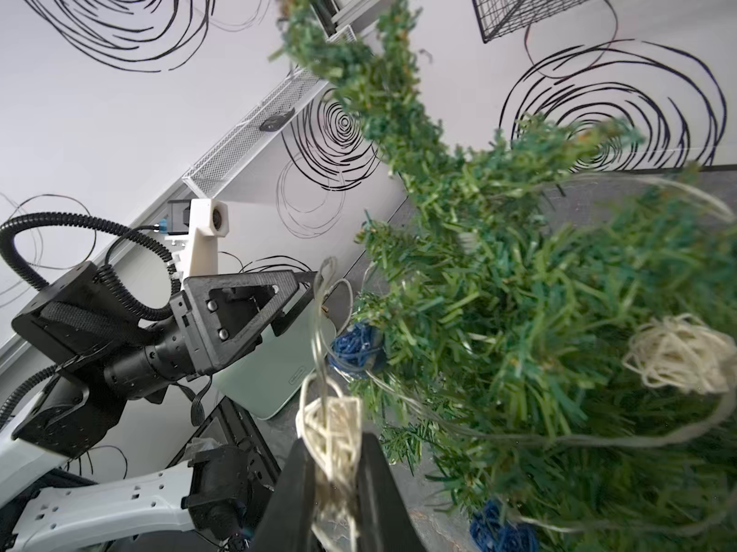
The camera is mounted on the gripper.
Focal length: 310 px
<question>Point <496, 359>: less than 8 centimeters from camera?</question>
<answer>No</answer>
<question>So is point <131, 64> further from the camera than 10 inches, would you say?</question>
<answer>Yes</answer>
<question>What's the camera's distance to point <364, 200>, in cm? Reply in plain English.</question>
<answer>Point <364, 200> lies at roughly 86.9 centimeters from the camera.</answer>
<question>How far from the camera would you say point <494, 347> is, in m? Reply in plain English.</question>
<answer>Point <494, 347> has a depth from the camera of 0.130 meters.</answer>
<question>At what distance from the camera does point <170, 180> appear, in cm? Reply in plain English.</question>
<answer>The range from the camera to point <170, 180> is 56.2 centimeters.</answer>
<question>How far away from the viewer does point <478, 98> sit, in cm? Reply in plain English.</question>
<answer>Along the camera's viewing axis, point <478, 98> is 67.8 centimeters out.</answer>
